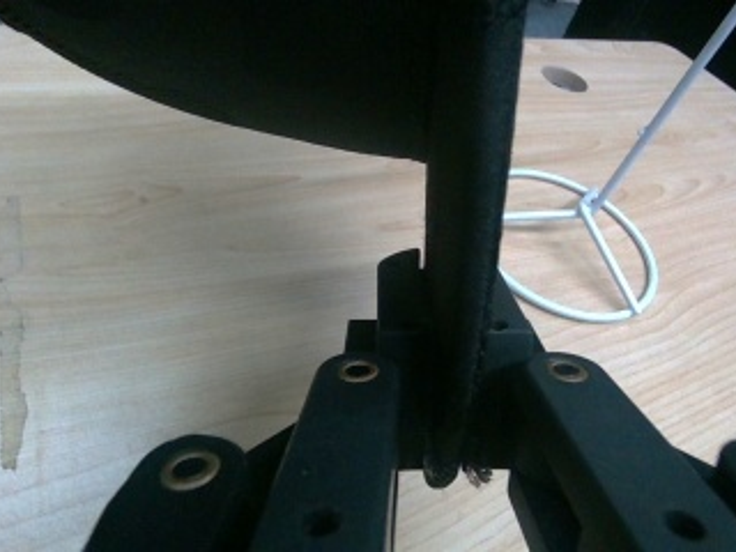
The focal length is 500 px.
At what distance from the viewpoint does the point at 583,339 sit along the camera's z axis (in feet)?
0.911

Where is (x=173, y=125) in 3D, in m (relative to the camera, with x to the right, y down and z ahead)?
(-0.126, -0.098, 0.328)

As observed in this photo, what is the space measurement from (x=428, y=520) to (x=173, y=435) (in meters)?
0.108

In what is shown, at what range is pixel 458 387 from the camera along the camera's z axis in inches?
3.05

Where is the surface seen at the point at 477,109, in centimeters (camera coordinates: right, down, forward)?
(1.2, -1.9, 5.5)

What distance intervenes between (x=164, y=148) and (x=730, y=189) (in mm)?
456

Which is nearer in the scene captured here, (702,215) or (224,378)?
(224,378)

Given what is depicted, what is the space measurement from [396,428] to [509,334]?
0.028 m

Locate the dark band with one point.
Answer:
(468,231)

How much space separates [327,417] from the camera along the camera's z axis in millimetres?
66

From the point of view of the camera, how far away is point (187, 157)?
1.023 ft

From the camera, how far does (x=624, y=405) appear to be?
0.065 metres

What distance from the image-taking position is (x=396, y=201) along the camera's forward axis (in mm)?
322

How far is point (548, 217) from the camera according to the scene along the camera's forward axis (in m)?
0.314

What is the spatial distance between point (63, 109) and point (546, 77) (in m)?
0.420

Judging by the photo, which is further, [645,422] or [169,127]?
[169,127]

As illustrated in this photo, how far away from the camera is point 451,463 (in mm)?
86

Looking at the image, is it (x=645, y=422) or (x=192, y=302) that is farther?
(x=192, y=302)
